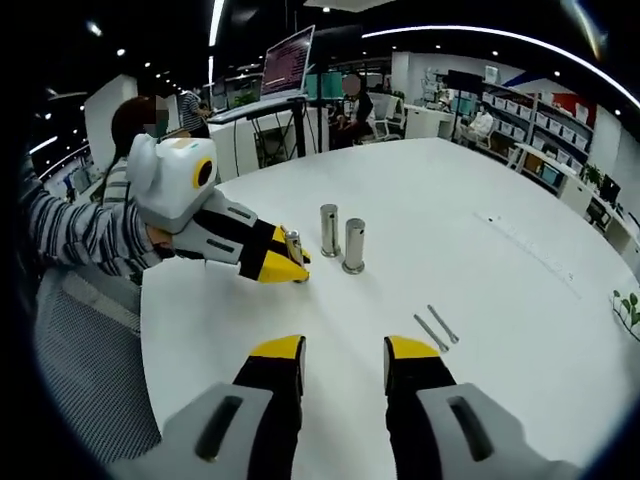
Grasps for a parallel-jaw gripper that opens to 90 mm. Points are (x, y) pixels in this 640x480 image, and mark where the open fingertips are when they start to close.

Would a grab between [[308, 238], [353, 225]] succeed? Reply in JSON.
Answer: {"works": true}

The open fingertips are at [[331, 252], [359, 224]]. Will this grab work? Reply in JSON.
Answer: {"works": false, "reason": "slips"}

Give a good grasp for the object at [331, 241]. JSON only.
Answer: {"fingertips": [[312, 230], [346, 229]]}

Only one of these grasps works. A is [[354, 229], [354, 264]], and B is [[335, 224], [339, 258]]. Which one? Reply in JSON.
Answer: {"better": "A", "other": "blocked"}

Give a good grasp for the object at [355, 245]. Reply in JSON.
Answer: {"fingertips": [[325, 250], [380, 241]]}

